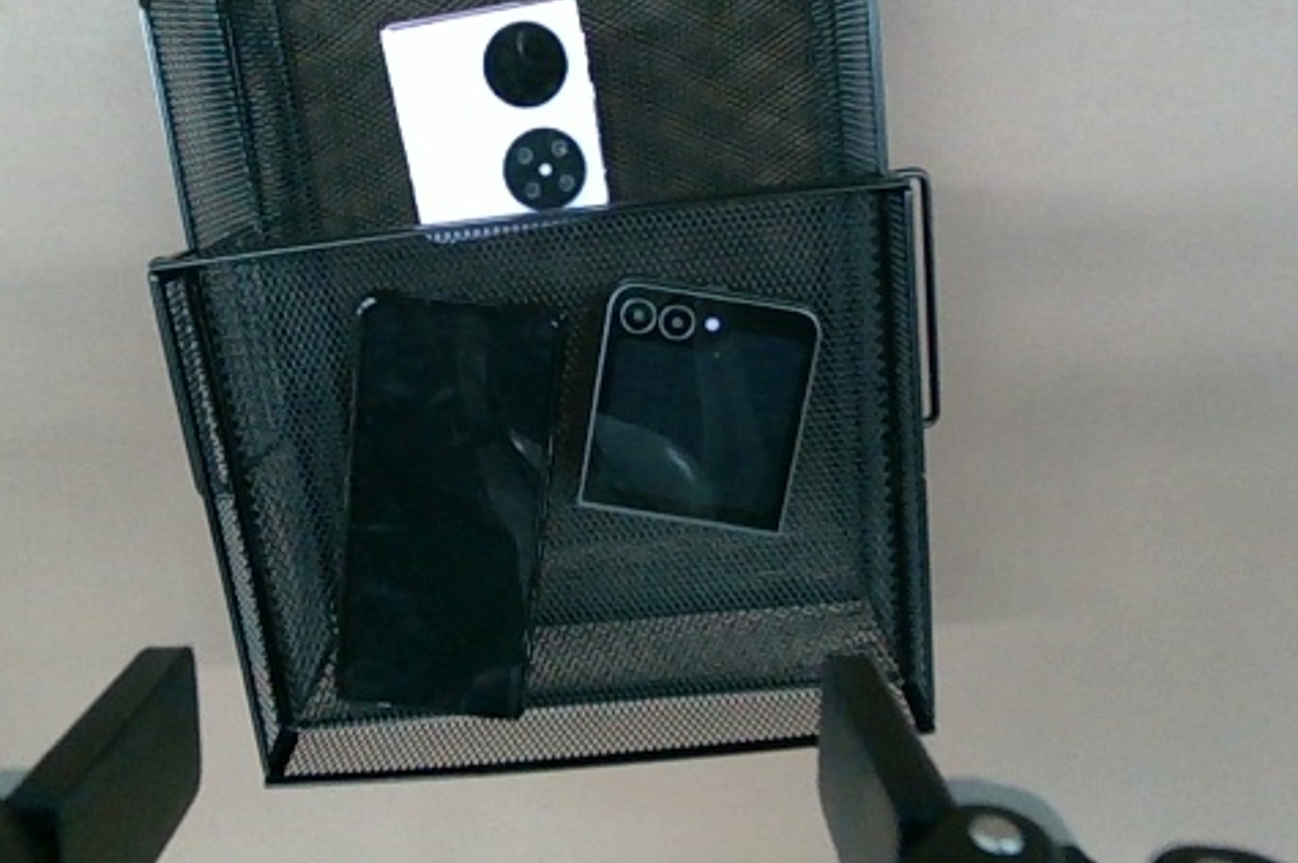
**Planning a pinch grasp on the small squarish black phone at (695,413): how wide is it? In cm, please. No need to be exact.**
7 cm

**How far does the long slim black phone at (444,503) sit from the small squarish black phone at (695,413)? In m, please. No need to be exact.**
0.09 m

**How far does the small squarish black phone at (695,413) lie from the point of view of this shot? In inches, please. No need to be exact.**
14 in

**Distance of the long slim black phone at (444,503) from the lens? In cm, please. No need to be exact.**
37 cm

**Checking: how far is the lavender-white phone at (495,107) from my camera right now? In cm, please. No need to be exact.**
39 cm

